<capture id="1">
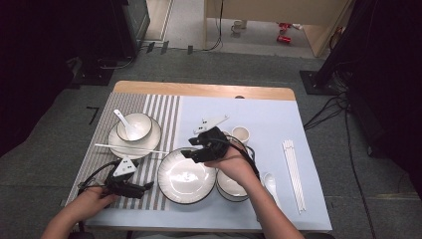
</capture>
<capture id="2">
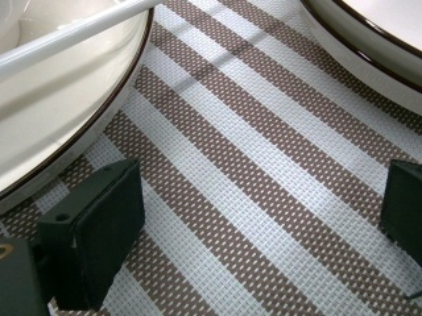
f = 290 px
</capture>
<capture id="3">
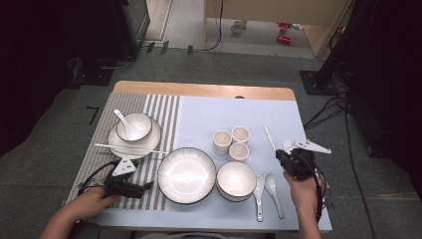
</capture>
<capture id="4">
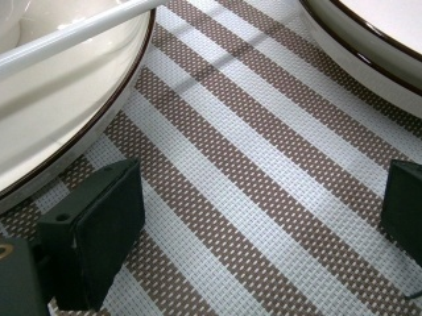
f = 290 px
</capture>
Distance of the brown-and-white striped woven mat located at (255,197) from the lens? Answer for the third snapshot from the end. Roughly 101 millimetres.
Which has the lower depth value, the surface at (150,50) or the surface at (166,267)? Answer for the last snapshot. The closer one is the surface at (166,267).
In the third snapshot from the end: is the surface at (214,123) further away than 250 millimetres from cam no
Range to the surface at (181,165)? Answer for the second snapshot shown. It's 110 millimetres away.
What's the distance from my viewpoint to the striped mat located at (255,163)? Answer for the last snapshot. Looks like 108 millimetres.
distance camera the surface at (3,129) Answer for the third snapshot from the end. I'd say 114 millimetres.
